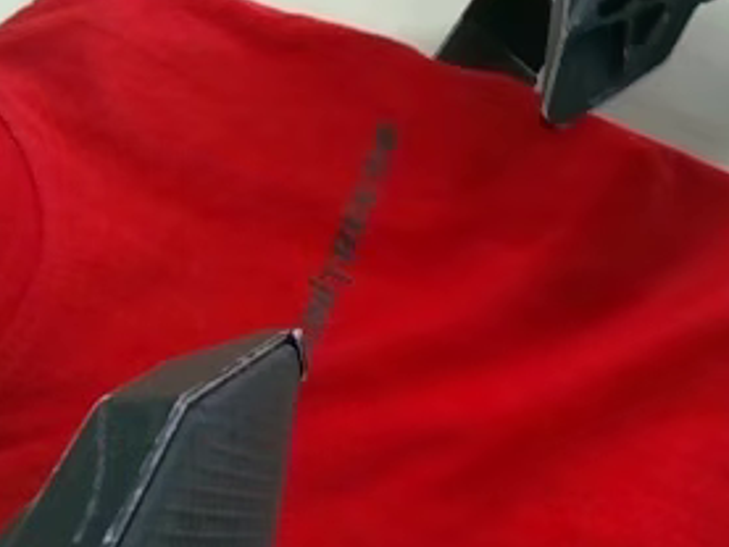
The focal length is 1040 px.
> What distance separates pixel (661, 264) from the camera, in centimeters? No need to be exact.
25 centimeters
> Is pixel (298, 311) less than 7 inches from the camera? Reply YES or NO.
NO
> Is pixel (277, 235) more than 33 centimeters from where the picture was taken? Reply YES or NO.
NO
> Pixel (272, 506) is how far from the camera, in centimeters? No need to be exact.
10 centimeters
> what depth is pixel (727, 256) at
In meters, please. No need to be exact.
0.25 meters
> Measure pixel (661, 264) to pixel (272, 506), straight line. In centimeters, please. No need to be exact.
17 centimeters
